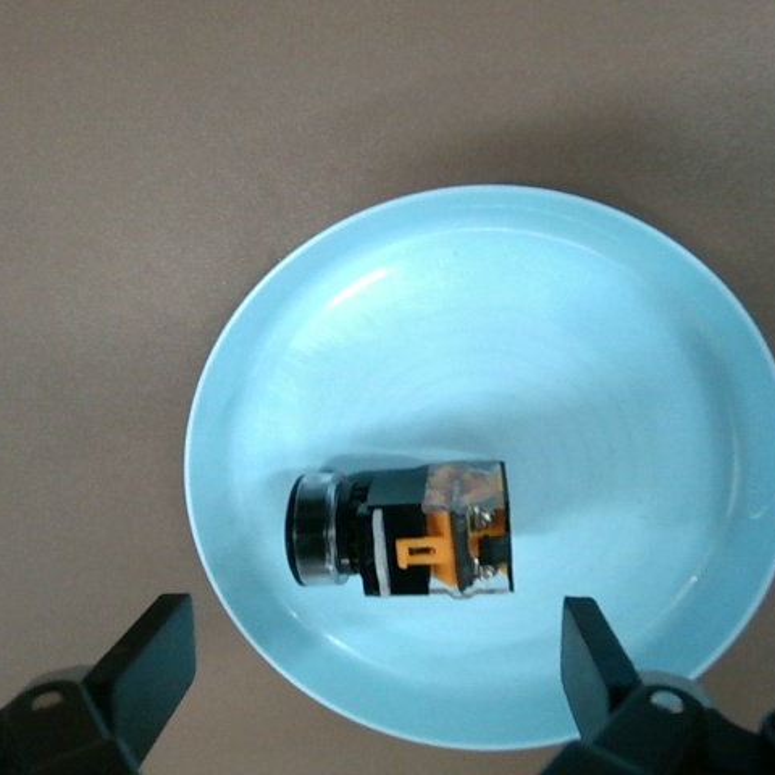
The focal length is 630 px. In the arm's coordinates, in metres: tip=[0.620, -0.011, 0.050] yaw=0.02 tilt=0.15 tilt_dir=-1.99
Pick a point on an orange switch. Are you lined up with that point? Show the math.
Orange switch: at (406, 548)
Spot straight below the gripper: (385, 596)
Error right in the image ~ 0.006 m
Error up in the image ~ 0.015 m
Image right, in the arm's axes = (cos(yaw), sin(yaw)) = (cos(0.02), sin(0.02)) = (1.000, 0.020)
Image up, in the arm's axes = (-sin(yaw), cos(yaw)) = (-0.020, 1.000)
Move = error right * image right + error up * image up = 0.006 * (1.000, 0.020) + 0.015 * (-0.020, 1.000) = (0.006, 0.015) m
Goal = tip + move = (0.620, -0.011) + (0.006, 0.015) = (0.626, 0.004) m
Distance to move = sqrt(0.006**2 + 0.015**2) = 0.016 m
Lined up (within 0.02 m)? 0.016 < 0.02, so yes
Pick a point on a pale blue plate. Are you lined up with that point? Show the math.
Pale blue plate: at (669, 339)
Spot straight below the gripper: (385, 596)
Error right in the image ~ 0.084 m
Error up in the image ~ 0.070 m
Image right, in the arm's axes = (cos(yaw), sin(yaw)) = (cos(0.02), sin(0.02)) = (1.000, 0.020)
Image up, in the arm's axes = (-sin(yaw), cos(yaw)) = (-0.020, 1.000)
Move = error right * image right + error up * image up = 0.084 * (1.000, 0.020) + 0.070 * (-0.020, 1.000) = (0.083, 0.072) m
Goal = tip + move = (0.620, -0.011) + (0.083, 0.072) = (0.703, 0.061) m
Distance to move = sqrt(0.083**2 + 0.072**2) = 0.110 m
Lined up (within 0.02 m)? 0.110 >= 0.02, so no
